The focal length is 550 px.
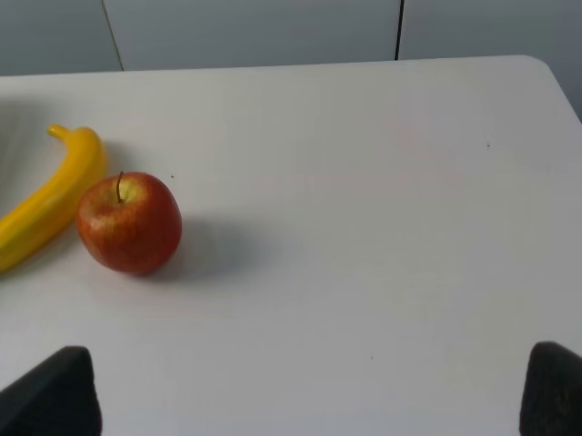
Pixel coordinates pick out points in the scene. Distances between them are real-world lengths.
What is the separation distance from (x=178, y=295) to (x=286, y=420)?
136mm

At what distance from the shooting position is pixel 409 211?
507 mm

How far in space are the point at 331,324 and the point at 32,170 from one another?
338mm

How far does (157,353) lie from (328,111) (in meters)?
0.32

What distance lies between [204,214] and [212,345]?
0.13m

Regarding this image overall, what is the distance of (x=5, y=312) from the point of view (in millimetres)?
448

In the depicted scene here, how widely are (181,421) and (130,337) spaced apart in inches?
3.18

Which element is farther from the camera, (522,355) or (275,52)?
(275,52)

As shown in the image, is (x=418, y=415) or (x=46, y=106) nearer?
(x=418, y=415)

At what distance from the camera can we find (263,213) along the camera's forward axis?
0.51 metres

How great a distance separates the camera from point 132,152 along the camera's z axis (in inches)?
22.28

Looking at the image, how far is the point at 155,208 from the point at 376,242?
7.45 inches

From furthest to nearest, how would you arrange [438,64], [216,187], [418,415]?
[438,64]
[216,187]
[418,415]

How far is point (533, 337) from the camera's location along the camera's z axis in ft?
1.38

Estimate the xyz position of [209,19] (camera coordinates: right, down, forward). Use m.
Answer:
(-0.111, -0.265, 0.739)

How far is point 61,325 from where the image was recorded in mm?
439

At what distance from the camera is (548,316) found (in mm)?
432

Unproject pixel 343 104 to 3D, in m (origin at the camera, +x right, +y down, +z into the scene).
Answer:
(0.055, -0.126, 0.609)

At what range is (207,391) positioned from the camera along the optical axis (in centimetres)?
40.1

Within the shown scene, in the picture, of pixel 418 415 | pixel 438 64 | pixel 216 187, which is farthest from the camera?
pixel 438 64

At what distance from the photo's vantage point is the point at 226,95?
2.051ft

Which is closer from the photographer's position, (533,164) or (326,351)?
(326,351)

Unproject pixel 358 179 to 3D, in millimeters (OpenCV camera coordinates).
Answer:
(63, -38, 534)
